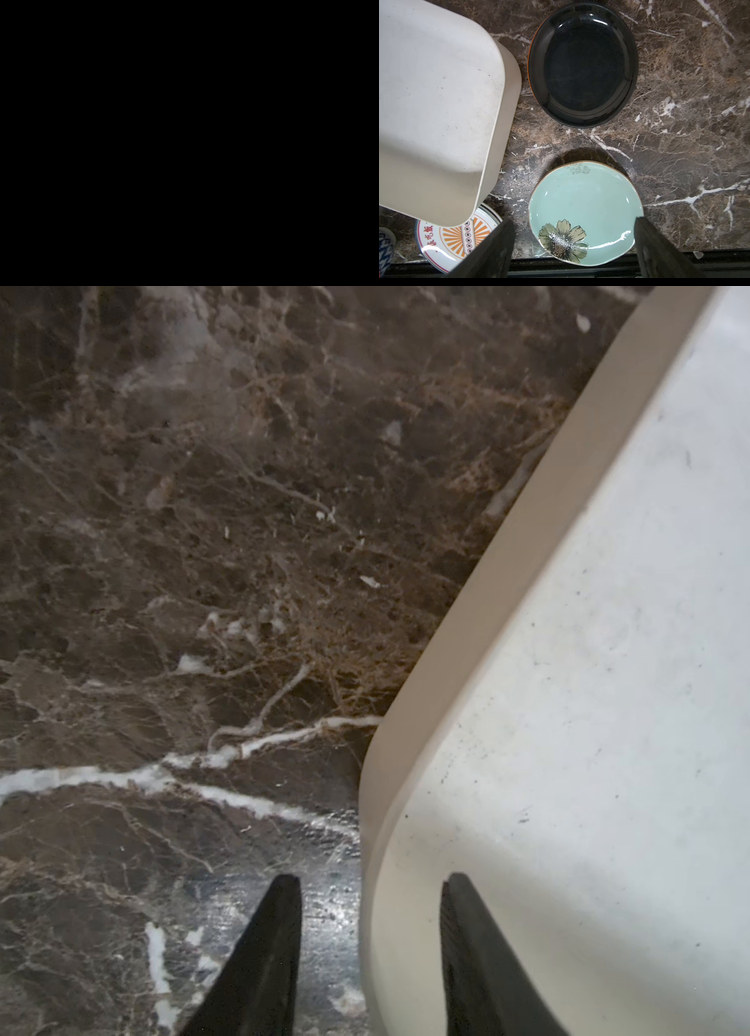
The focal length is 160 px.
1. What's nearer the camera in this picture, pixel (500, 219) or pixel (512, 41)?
pixel (512, 41)
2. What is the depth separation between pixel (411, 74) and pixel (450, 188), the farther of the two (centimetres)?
4.2 centimetres
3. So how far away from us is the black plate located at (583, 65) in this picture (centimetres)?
22.7 centimetres
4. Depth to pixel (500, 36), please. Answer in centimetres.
23.8 centimetres
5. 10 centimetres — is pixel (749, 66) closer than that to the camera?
no
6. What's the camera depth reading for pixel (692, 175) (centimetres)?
25.0 centimetres
